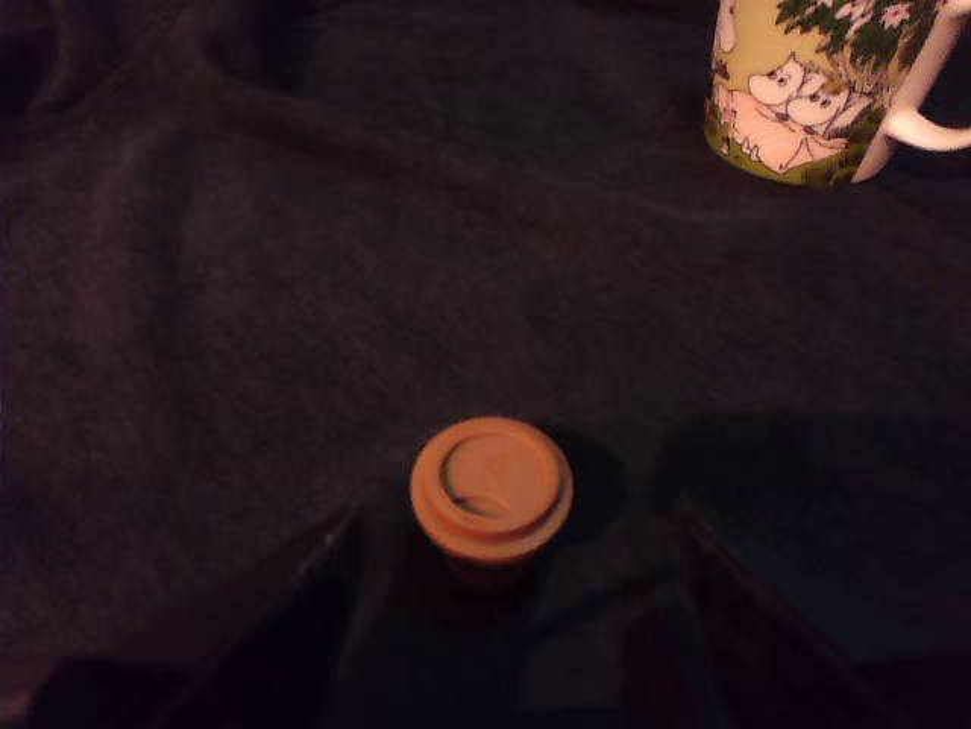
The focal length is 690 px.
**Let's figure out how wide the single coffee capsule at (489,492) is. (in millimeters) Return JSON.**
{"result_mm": 29}

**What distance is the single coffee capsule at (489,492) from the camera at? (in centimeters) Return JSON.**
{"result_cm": 12.0}

